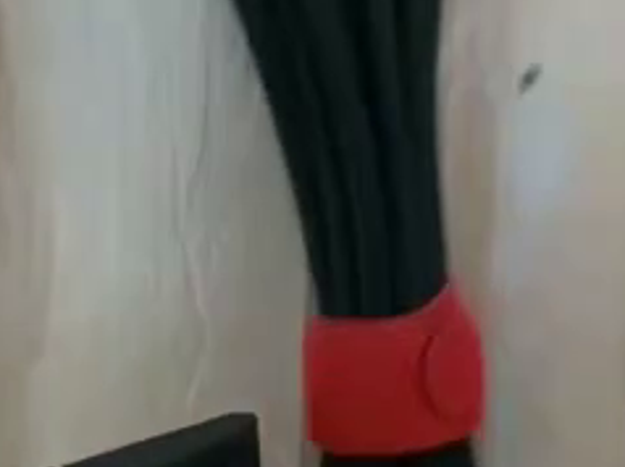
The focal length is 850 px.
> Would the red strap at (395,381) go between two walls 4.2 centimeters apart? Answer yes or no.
yes
